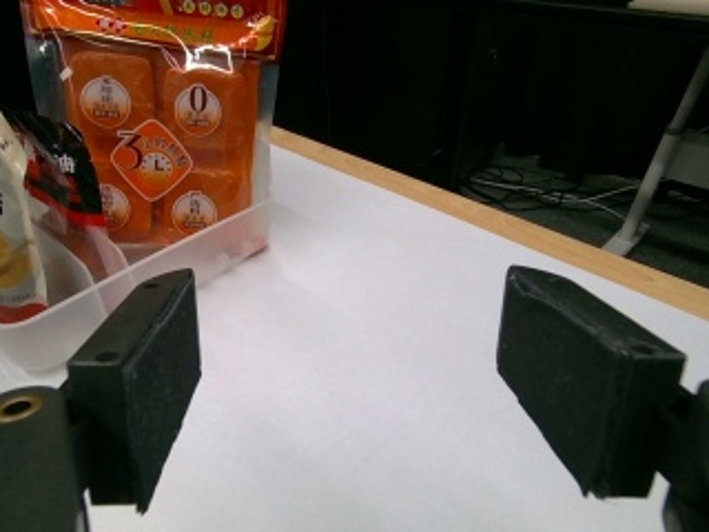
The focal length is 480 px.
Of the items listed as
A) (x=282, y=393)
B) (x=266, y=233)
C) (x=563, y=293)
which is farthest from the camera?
(x=266, y=233)

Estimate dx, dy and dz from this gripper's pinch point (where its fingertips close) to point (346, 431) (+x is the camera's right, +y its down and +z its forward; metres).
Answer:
(-0.003, 0.086, 0.162)

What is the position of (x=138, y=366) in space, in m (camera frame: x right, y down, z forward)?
(-0.031, 0.015, 0.066)

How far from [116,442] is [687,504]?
0.253 feet

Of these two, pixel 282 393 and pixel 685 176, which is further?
pixel 685 176

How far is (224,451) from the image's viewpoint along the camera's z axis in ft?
0.848

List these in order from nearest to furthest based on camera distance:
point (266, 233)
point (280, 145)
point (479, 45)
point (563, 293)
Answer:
point (563, 293) < point (266, 233) < point (280, 145) < point (479, 45)

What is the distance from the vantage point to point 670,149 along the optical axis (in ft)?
4.903

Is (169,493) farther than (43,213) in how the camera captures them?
No

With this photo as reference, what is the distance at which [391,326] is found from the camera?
34.5cm

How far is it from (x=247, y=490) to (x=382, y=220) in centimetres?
28.2

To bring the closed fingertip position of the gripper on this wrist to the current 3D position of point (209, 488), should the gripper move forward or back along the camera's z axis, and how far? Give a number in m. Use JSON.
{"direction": "forward", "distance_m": 0.128}

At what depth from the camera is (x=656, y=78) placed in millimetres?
1840

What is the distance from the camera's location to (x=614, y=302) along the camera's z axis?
0.377 m

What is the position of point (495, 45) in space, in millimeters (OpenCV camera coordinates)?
(439, -694, 1558)

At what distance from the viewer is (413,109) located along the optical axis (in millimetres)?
1677

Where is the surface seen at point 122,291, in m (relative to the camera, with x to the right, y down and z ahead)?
(-0.152, 0.017, 0.303)

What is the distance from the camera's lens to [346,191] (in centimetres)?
50.4

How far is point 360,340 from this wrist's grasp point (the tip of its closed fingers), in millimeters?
225

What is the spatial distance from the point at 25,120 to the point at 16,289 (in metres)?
0.100

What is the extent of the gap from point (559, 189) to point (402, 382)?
196.4cm

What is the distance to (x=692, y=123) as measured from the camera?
1.573 metres

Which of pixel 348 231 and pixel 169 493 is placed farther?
pixel 348 231

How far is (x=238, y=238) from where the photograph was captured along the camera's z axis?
37.4 centimetres

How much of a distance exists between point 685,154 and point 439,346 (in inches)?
61.99

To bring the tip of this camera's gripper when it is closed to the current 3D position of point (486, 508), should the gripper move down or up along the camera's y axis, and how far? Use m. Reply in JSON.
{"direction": "down", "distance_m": 0.112}

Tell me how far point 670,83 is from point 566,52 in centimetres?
37.4
